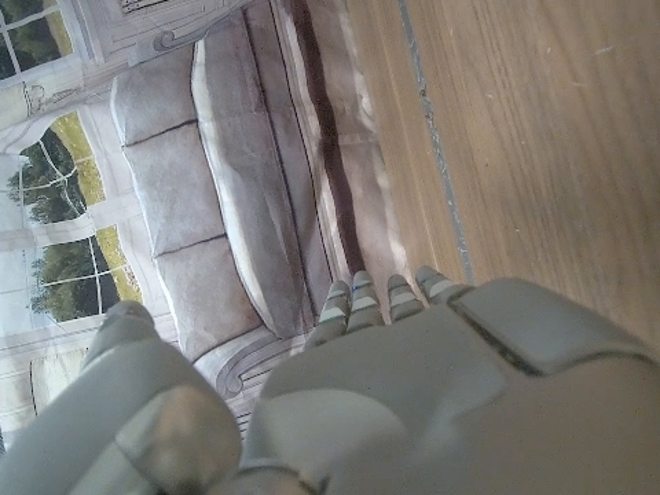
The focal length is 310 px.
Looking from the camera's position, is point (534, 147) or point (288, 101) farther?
point (288, 101)

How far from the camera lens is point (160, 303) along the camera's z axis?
1.855 feet

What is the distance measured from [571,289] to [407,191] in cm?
30.2

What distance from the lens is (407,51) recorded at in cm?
33.0

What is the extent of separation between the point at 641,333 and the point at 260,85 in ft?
1.86

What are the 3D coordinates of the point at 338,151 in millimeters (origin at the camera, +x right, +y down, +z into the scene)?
(16, -161, 569)

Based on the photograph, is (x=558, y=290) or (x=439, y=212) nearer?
(x=558, y=290)

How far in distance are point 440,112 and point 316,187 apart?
30.5 cm

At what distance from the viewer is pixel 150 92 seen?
540mm

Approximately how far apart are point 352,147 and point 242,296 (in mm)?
318

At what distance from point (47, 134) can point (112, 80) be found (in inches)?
5.98

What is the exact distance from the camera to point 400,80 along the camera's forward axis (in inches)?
14.67

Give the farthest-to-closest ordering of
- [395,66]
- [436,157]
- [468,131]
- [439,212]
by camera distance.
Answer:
[395,66] > [439,212] > [436,157] > [468,131]

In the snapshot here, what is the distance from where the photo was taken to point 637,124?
11.5 cm

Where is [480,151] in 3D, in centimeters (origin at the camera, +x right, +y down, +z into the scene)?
(11.1, -6.5, 22.8)

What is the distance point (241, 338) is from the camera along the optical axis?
0.54 meters

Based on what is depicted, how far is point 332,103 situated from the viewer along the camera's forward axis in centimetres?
57.4

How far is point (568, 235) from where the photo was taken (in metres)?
0.16

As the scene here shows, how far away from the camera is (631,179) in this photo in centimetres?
12.1

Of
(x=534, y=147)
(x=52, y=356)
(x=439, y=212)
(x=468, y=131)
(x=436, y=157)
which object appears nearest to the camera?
(x=534, y=147)

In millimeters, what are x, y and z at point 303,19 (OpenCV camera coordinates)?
(-49, -381, 570)

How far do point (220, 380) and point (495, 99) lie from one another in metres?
0.54

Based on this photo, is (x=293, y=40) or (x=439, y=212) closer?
(x=439, y=212)
